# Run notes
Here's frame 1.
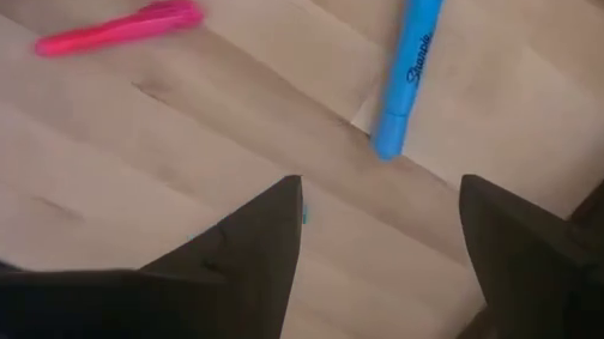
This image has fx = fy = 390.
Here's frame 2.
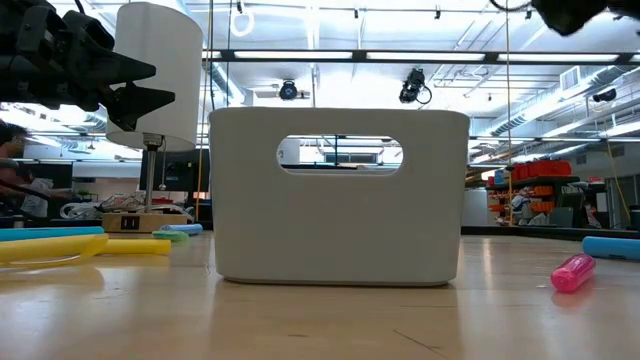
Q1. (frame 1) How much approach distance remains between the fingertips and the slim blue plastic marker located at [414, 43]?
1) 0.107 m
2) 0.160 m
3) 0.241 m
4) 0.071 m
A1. 1) 0.107 m

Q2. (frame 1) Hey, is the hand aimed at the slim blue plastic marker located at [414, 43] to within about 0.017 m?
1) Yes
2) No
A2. 2) No

